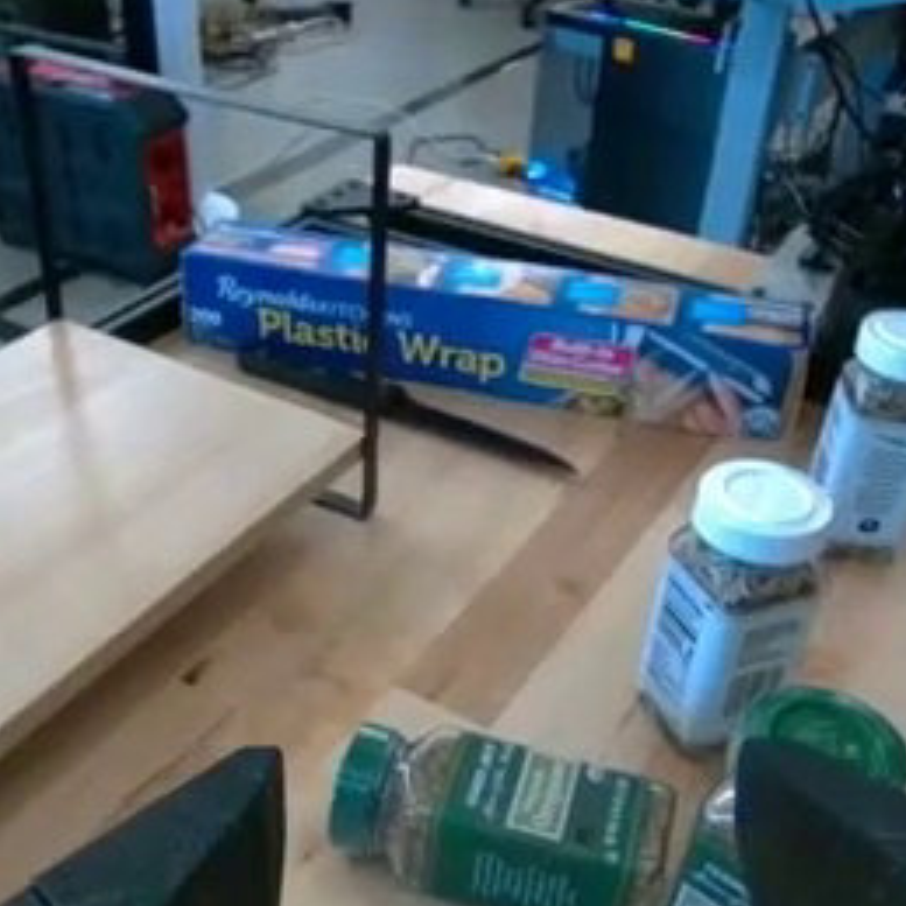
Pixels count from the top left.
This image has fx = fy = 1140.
The physical width of the lid located at column 757, row 505 comes out to 4.3 cm.
Seen from the camera, the lid located at column 757, row 505 lies at a depth of 37.7 cm.
The estimated width of the white-lidded jar located at column 743, row 575 is 5.4 cm.
The physical length of the white-lidded jar located at column 743, row 575 comes to roughly 11.0 cm.
The camera sees the white-lidded jar located at column 743, row 575 at a depth of 38.2 cm.
